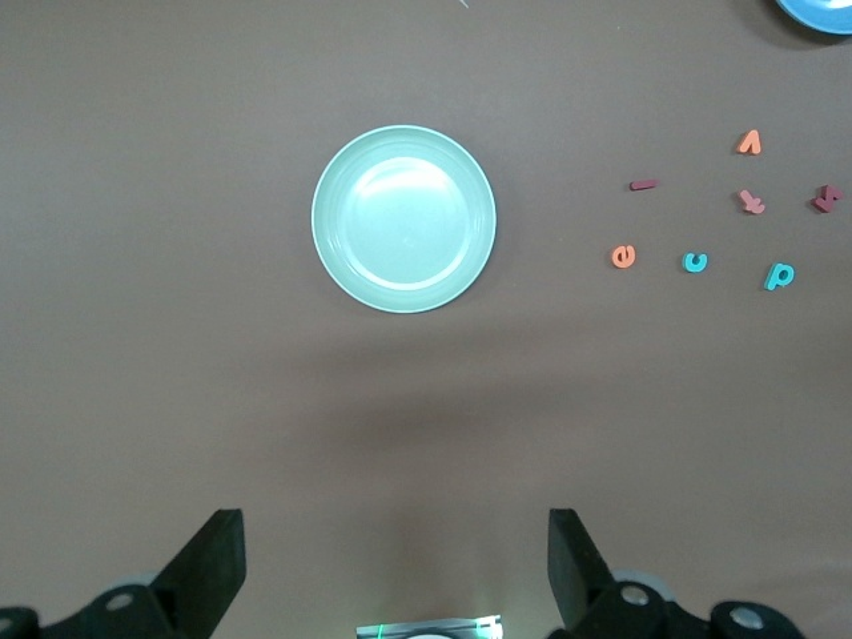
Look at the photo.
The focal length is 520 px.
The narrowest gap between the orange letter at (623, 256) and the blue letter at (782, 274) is 15.4 centimeters.
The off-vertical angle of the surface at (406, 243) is 89°.
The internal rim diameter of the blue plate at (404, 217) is 18.5 centimeters.
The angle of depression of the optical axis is 79°.
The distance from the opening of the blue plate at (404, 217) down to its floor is 1.9 centimeters.
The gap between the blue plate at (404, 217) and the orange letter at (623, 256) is 13.7 centimeters.
